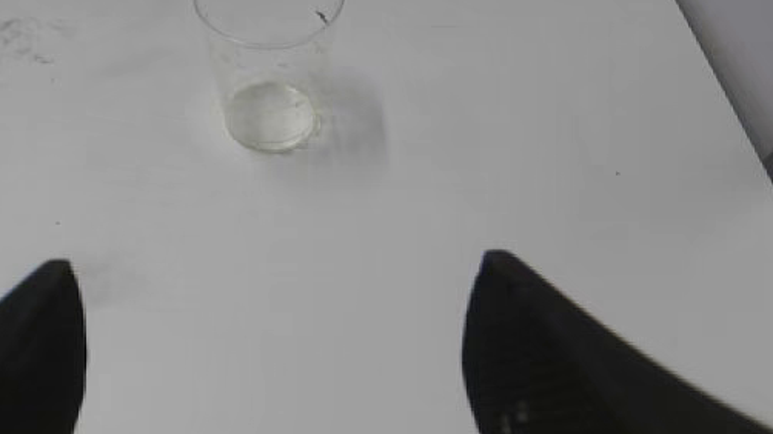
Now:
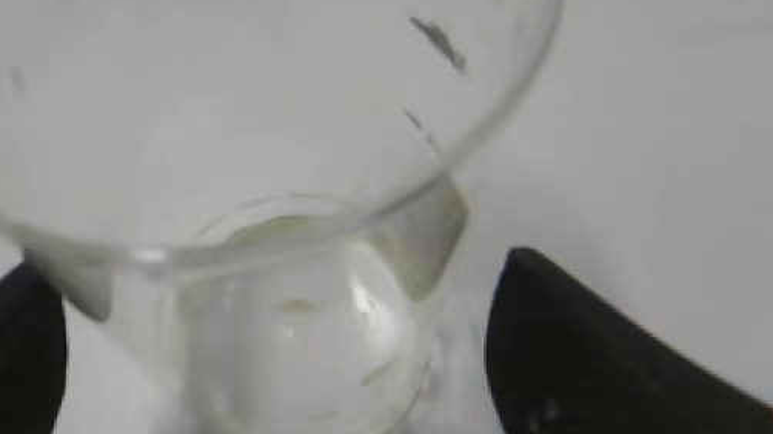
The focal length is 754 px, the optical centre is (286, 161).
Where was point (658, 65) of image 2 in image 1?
[420, 32]
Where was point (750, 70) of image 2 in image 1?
[456, 36]
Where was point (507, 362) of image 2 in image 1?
on the gripper
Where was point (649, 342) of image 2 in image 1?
on the gripper
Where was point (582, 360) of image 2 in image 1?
on the gripper
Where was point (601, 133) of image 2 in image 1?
[391, 56]
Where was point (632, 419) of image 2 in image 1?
on the gripper
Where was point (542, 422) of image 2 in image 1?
on the gripper
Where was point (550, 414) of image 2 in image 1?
on the gripper
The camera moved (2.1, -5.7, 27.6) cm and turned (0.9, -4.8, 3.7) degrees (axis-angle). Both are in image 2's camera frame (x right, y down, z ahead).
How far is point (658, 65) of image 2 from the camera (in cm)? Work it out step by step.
Same point in image 1: (420, 32)
Lens distortion: small
Without the rotation = (420, 32) rotated by (-0.9, 4.8, -3.7) degrees = (477, 31)
Shift in x = 477 - 658 = -181 px
Pixels from centre = 477 - 286 = 191 px
Depth = (focal length * move right - pixels from centre * move ahead) / shift = (754 * 2.1 - 191 * 27.6) / (-181) = (1583.4 - 5271.6) / (-181) = -3688.2 / (-181) = 20.4 cm
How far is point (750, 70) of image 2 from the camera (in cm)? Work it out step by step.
Same point in image 1: (456, 36)
Lens distortion: small
Without the rotation = (456, 36) rotated by (-0.9, 4.8, -3.7) degrees = (515, 33)
Shift in x = 515 - 750 = -235 px
Pixels from centre = 515 - 286 = 229 px
Depth = (focal length * move right - pixels from centre * move ahead) / shift = (754 * 2.1 - 229 * 27.6) / (-235) = (1583.4 - 6320.4) / (-235) = -4737 / (-235) = 20.2 cm
